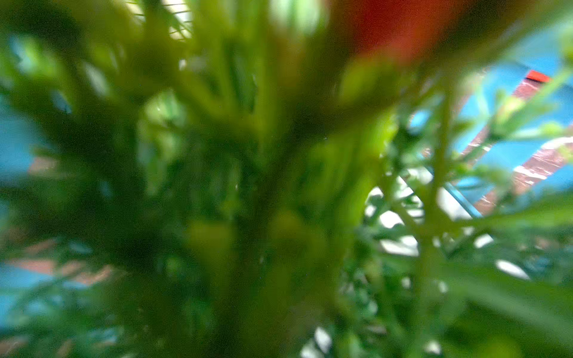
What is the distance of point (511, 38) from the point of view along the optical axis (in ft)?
0.138

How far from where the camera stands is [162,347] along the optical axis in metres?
0.066

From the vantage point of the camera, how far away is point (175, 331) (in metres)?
0.073

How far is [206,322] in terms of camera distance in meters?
0.073

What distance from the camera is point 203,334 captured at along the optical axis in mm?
64

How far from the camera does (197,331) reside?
0.064 meters

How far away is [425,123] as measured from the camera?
0.067m

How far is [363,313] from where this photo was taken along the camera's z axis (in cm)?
7.7

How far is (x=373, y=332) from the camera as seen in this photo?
67 mm
